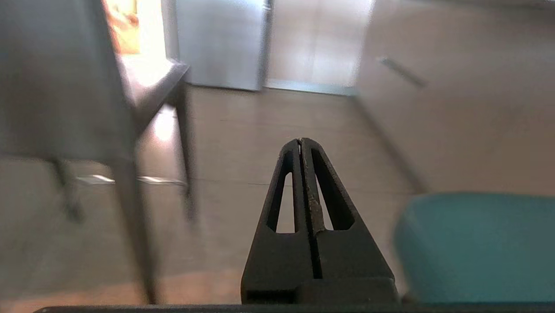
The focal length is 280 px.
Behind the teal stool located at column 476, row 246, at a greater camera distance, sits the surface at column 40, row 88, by 93 millimeters.
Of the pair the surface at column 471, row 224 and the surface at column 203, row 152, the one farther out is the surface at column 203, row 152.
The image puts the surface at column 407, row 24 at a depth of 1493 millimeters.
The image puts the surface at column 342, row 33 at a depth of 2075 millimeters.
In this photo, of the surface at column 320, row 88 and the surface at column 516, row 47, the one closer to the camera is the surface at column 516, row 47.
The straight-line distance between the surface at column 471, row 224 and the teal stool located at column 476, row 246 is 29 millimeters.
